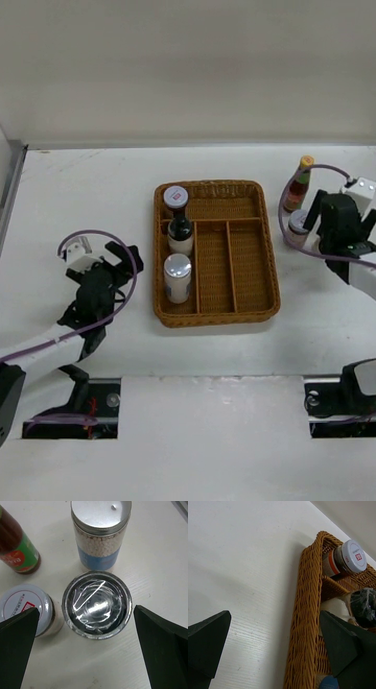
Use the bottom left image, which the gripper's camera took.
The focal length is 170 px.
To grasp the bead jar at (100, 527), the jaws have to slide right.
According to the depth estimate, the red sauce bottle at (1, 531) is 18.9 centimetres from the camera.
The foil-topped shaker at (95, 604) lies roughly 1.0 centimetres from the fingertips.
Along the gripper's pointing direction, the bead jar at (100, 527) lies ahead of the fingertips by 5.7 centimetres.
